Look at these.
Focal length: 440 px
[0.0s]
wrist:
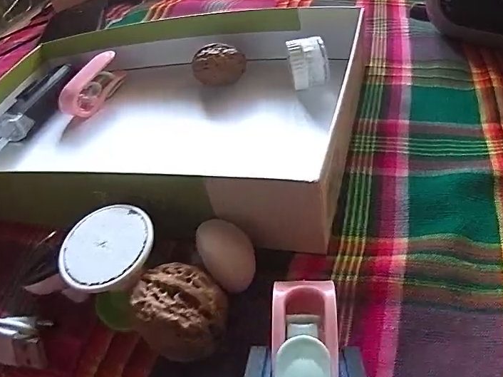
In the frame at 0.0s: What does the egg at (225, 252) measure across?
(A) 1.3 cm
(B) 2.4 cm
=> (B)
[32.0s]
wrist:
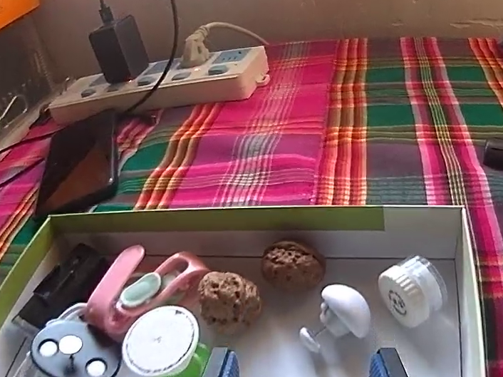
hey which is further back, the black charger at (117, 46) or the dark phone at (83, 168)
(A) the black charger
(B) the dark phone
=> (A)
